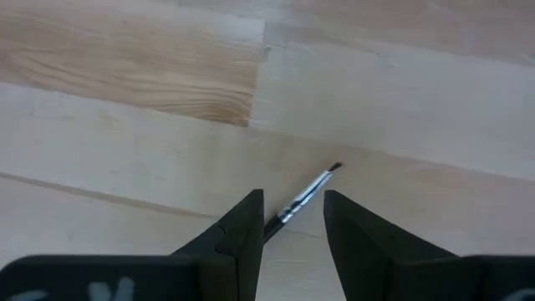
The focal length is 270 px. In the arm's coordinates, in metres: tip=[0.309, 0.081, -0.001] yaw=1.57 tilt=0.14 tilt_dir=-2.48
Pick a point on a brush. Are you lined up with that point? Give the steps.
Brush: at (303, 201)
Going straight down, the gripper lands at: (294, 186)
Gap right in the picture ≈ 0.004 m
Gap up in the picture ≈ -0.007 m
Picture right, in the arm's axes = (cos(yaw), sin(yaw)) = (cos(1.57), sin(1.57)) = (0.001, 1.000)
Picture up, in the arm's axes = (-sin(yaw), cos(yaw)) = (-1.000, 0.001)
Move = gap right × picture right + gap up × picture up = 0.004 × (0.001, 1.000) + (-0.007) × (-1.000, 0.001) = (0.007, 0.004) m
Goal = tip + move = (0.309, 0.081) + (0.007, 0.004) = (0.316, 0.085) m
Length of the move = √(0.007² + 0.004²) = 0.008 m
Lined up (within 0.02 m)? 0.008 < 0.02, so yes
